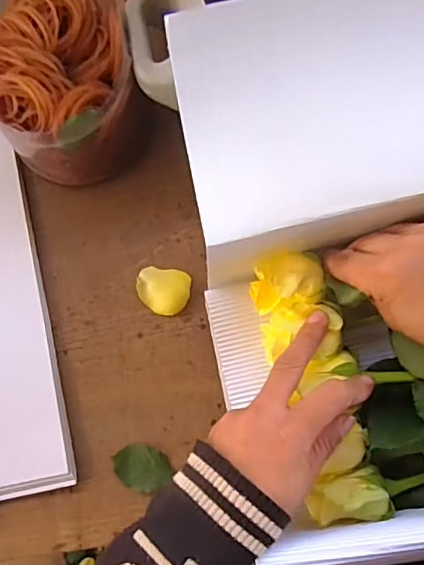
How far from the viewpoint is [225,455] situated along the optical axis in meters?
0.28

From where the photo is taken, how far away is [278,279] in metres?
0.34

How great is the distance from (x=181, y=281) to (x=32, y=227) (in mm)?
150

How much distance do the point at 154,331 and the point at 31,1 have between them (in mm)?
279

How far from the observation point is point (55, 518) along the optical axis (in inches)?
16.86

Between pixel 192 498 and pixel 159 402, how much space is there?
185mm

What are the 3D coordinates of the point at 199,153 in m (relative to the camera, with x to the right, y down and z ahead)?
(-0.009, -0.068, 0.309)

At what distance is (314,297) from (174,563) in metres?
0.18

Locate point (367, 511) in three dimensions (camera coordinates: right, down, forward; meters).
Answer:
(0.090, 0.137, 0.303)

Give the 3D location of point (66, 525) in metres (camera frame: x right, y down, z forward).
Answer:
(-0.128, 0.214, 0.426)

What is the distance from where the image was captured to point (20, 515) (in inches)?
16.97

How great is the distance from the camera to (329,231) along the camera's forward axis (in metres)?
0.33

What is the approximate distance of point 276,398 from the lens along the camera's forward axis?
29.2 centimetres

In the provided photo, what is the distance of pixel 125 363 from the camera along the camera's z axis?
18.06 inches

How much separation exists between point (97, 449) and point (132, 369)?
0.08 m

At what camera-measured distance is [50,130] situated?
0.43 metres

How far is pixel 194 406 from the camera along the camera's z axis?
45.2 cm
